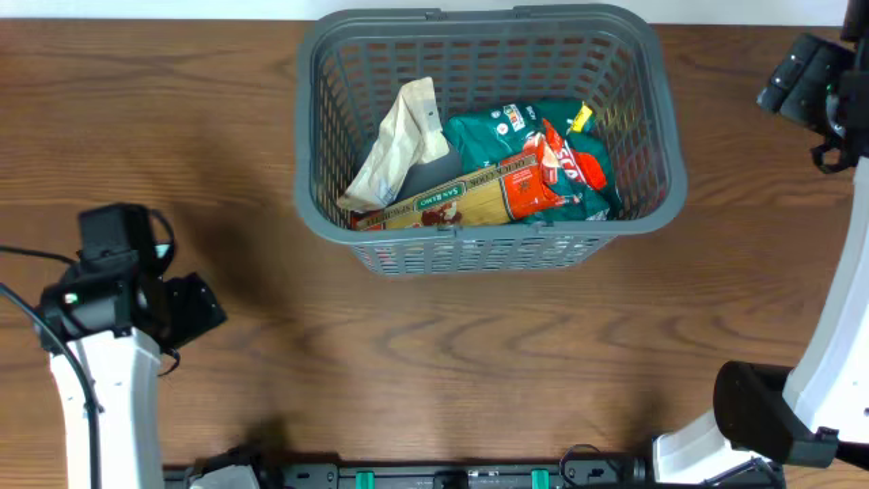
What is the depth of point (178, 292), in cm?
66.1
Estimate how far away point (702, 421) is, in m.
0.590
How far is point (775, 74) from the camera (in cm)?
53.5
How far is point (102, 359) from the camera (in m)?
0.449
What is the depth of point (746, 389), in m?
0.471
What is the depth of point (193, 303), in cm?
66.3
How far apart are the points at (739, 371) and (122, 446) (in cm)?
45.7
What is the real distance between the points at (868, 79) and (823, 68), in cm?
16.1
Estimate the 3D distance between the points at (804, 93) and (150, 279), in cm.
56.0
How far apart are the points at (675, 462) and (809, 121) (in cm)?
35.8
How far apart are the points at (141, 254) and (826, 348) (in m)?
0.550
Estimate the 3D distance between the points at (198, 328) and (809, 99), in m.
0.615
